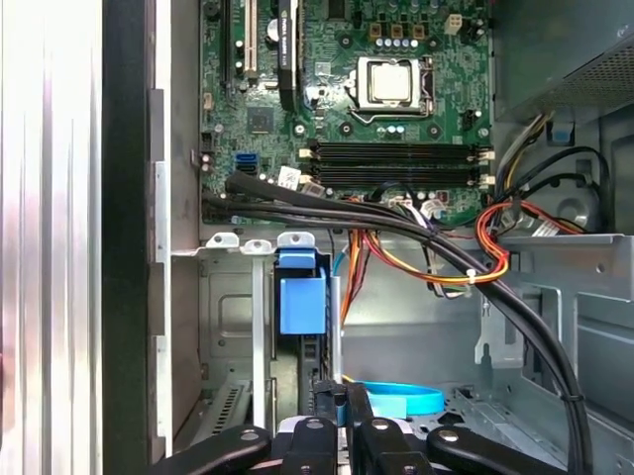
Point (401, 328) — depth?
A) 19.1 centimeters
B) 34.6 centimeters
B)
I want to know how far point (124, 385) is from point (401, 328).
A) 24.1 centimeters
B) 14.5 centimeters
A)
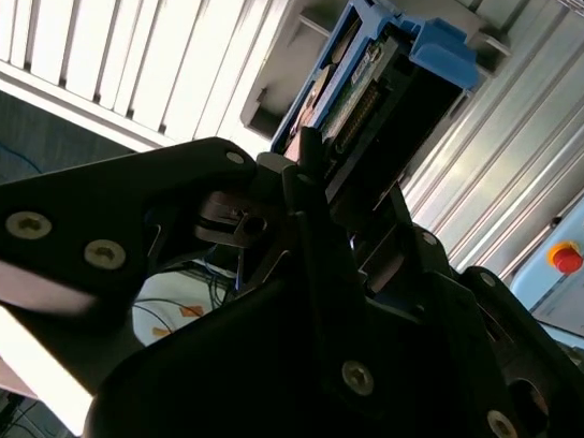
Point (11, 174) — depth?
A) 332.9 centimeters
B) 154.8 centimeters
B)
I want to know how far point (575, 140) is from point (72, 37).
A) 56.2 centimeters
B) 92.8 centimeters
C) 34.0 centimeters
A)
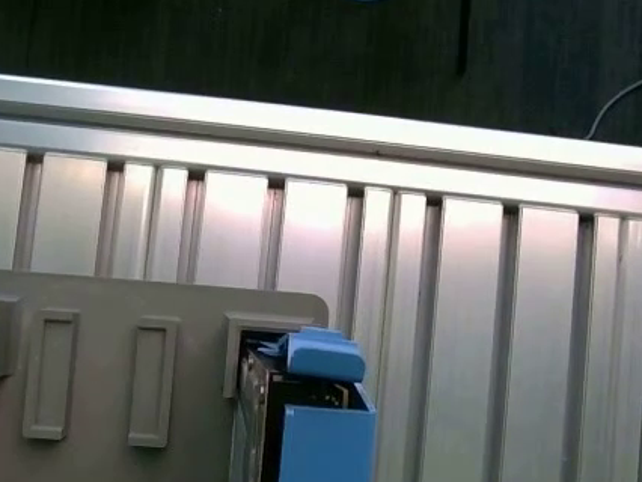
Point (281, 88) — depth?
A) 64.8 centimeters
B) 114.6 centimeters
B)
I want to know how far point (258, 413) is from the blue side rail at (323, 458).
1.9 centimeters
